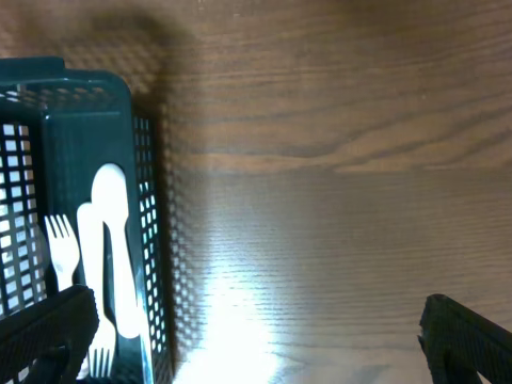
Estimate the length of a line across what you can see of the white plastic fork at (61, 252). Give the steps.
True size: about 2.4 cm
Opposite edges: (51, 254), (78, 249)
Size in the image = sqrt((78 - 51)^2 + (254 - 249)^2) = 27 px
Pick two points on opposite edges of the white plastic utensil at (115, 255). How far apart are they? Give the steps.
True size: about 15.8 cm
Opposite edges: (105, 165), (125, 337)
Size in the image = sqrt((125 - 105)^2 + (337 - 165)^2) = 173 px
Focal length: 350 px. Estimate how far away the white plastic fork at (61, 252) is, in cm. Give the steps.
Depth = focal length * true size / size in the image = 350 * 2.4 / 27 = 31.1 cm
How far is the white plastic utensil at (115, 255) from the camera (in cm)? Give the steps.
Depth = focal length * true size / size in the image = 350 * 15.8 / 173 = 32.0 cm
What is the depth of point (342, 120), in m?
0.293
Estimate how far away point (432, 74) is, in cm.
28.5
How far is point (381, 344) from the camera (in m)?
0.316
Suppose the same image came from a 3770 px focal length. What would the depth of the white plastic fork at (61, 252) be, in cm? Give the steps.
Depth = focal length * true size / size in the image = 3770 * 2.4 / 27 = 335.1 cm
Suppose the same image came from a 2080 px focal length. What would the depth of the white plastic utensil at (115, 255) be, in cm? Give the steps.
Depth = focal length * true size / size in the image = 2080 * 15.8 / 173 = 190.0 cm
